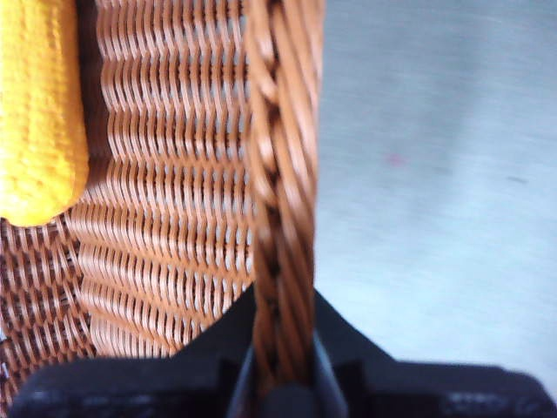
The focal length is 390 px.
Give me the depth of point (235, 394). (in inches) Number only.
2.6
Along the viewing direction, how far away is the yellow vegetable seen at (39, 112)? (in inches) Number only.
7.5
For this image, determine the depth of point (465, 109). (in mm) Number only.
293
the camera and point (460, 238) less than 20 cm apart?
No.
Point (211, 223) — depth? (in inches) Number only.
7.1
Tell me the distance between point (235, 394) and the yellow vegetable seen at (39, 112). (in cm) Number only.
18.4
